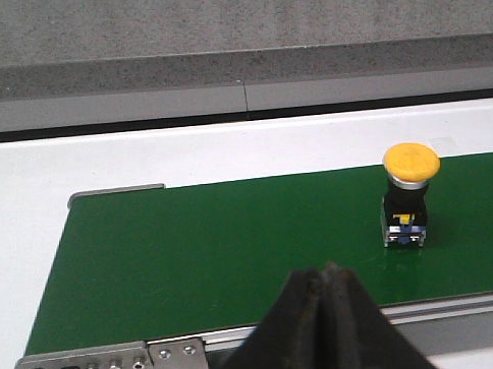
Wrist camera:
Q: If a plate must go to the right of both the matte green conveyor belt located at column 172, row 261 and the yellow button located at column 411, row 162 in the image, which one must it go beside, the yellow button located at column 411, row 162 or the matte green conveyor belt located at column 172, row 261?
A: the yellow button
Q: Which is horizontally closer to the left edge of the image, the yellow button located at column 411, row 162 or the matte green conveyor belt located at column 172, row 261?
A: the matte green conveyor belt
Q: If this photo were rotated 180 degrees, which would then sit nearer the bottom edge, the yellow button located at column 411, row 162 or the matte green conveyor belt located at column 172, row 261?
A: the yellow button
